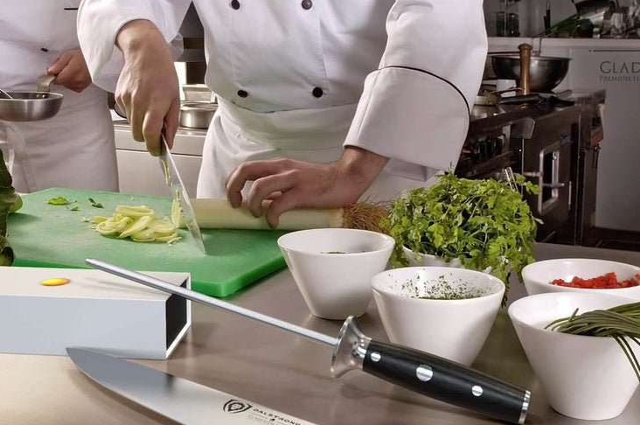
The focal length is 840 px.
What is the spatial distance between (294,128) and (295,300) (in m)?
0.68

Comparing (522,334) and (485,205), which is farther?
(485,205)

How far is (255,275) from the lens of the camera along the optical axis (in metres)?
1.02

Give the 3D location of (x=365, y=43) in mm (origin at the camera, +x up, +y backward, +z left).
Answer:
(310, -1536, -84)

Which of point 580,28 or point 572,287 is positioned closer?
point 572,287

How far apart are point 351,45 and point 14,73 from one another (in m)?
1.24

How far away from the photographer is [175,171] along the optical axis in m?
1.09

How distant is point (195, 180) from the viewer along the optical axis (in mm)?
2568

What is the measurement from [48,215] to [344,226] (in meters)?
0.48

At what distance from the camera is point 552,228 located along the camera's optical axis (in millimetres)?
2691

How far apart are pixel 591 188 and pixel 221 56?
217 cm

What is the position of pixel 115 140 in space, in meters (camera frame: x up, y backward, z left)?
(0.24, -2.75, 0.67)

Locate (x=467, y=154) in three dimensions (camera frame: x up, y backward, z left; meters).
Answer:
(0.13, -1.92, -0.34)

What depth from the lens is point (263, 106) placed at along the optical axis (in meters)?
1.60

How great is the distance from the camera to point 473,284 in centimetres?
74

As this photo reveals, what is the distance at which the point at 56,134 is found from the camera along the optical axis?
2.42 meters

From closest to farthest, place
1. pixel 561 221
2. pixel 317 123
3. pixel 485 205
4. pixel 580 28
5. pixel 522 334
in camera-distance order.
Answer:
pixel 522 334 → pixel 485 205 → pixel 317 123 → pixel 561 221 → pixel 580 28

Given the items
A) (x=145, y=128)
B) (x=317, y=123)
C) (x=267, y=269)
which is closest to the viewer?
(x=267, y=269)

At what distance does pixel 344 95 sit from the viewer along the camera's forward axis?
1561 mm

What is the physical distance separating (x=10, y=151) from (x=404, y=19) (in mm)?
1458

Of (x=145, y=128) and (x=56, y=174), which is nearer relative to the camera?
(x=145, y=128)

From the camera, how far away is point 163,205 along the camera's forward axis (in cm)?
134

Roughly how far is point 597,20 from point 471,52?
3276mm
